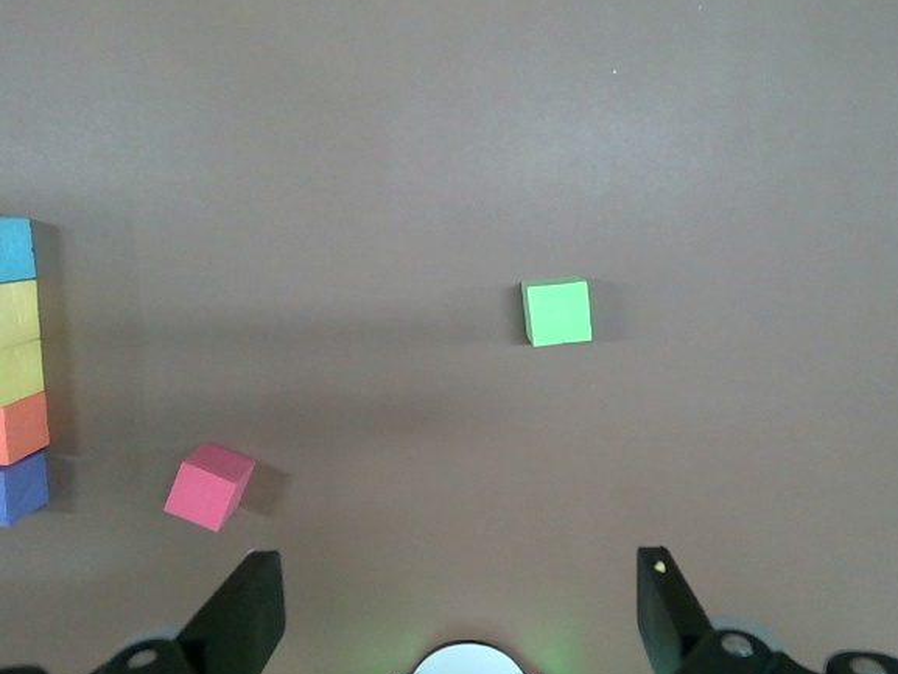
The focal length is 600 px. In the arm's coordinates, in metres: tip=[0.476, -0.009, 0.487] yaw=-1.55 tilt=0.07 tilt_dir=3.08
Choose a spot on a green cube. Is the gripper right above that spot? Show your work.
Green cube: pixel (557, 310)
Where the gripper would land: (489, 306)
Offset right in the image ≈ 0.068 m
Offset up in the image ≈ 0.003 m
Image right, in the arm's axes = (cos(yaw), sin(yaw)) = (cos(-1.55), sin(-1.55)) = (0.021, -1.000)
Image up, in the arm's axes = (-sin(yaw), cos(yaw)) = (1.000, 0.021)
Move = offset right · image right + offset up · image up = 0.068 · (0.021, -1.000) + 0.003 · (1.000, 0.021) = (0.004, -0.068) m
Target = tip + move = (0.476, -0.009) + (0.004, -0.068) = (0.480, -0.077) m
Length of the move = √(0.004² + (-0.068)²) = 0.068 m
Lined up (within 0.02 m)? 0.068 ≥ 0.02, so no
